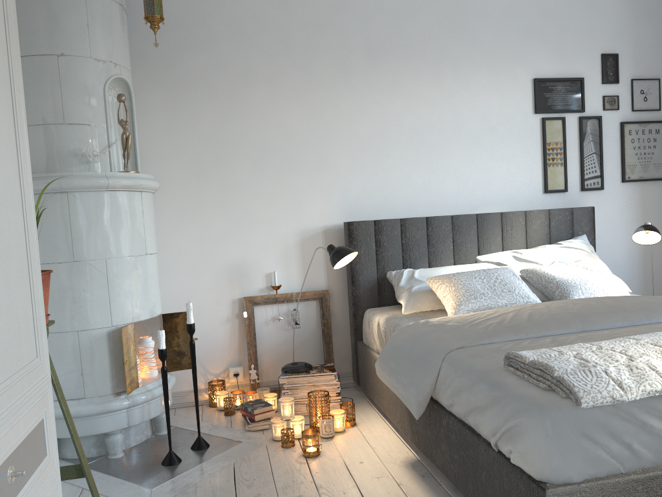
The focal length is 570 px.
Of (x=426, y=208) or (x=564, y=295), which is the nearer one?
(x=564, y=295)

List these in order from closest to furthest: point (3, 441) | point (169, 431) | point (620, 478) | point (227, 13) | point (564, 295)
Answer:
point (3, 441) < point (620, 478) < point (169, 431) < point (564, 295) < point (227, 13)

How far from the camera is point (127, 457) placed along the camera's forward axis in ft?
8.90

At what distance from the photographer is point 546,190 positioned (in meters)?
3.86

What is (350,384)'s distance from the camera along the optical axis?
143 inches

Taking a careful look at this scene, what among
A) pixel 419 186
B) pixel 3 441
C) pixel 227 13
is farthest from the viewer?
pixel 419 186

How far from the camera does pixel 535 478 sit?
1569 millimetres

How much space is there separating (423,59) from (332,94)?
64 centimetres

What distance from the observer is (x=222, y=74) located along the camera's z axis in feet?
11.2

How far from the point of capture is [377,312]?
3282 millimetres

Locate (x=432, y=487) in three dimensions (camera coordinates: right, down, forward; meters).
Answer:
(0.40, 0.89, 2.24)

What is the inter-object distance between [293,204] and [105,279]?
128 centimetres

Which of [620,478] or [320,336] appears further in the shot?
[320,336]

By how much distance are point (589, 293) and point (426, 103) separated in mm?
1546

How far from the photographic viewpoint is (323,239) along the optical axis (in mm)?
3594

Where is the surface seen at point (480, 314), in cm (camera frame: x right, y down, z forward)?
(68, 25, 262)

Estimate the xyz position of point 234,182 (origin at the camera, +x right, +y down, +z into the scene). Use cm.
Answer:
(-58, -46, 347)

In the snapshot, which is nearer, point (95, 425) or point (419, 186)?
point (95, 425)

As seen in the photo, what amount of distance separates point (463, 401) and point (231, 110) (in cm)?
228

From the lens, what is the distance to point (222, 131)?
11.3 ft

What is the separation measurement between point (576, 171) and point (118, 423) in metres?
3.24

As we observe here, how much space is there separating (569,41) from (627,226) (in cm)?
133

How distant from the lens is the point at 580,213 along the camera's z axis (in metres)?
3.75
